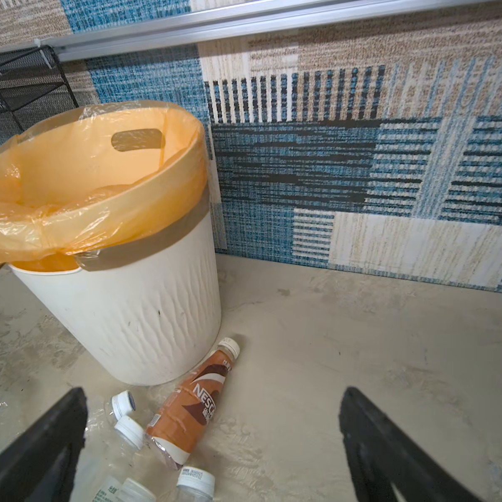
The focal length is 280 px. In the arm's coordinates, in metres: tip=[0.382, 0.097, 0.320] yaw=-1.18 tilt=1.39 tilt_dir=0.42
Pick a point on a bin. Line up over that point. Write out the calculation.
Bin: pixel (130, 313)
Where the gripper would land: below the picture
Error right in the picture ≈ -0.107 m
Error up in the picture ≈ 0.157 m
Picture right, in the arm's axes = (cos(yaw), sin(yaw)) = (cos(-1.18), sin(-1.18)) = (0.381, -0.925)
Picture up, in the arm's axes = (-sin(yaw), cos(yaw)) = (0.925, 0.381)
Move = error right * picture right + error up * picture up = -0.107 * (0.381, -0.925) + 0.157 * (0.925, 0.381) = (0.104, 0.159) m
Target = tip + move = (0.382, 0.097) + (0.104, 0.159) = (0.486, 0.256) m
Length of the move = sqrt(0.104^2 + 0.159^2) = 0.190 m
Lined up to begin with (within 0.02 m)? 0.190 >= 0.02, so no
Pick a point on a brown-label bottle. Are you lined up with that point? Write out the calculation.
Brown-label bottle: pixel (196, 404)
Where the gripper would land: below the picture
Error right in the picture ≈ -0.057 m
Error up in the picture ≈ 0.117 m
Picture right, in the arm's axes = (cos(yaw), sin(yaw)) = (cos(-1.18), sin(-1.18)) = (0.381, -0.925)
Picture up, in the arm's axes = (-sin(yaw), cos(yaw)) = (0.925, 0.381)
Move = error right * picture right + error up * picture up = -0.057 * (0.381, -0.925) + 0.117 * (0.925, 0.381) = (0.087, 0.097) m
Target = tip + move = (0.382, 0.097) + (0.087, 0.097) = (0.469, 0.194) m
Length of the move = sqrt(0.087^2 + 0.097^2) = 0.130 m
Lined up (within 0.02 m)? 0.130 >= 0.02, so no
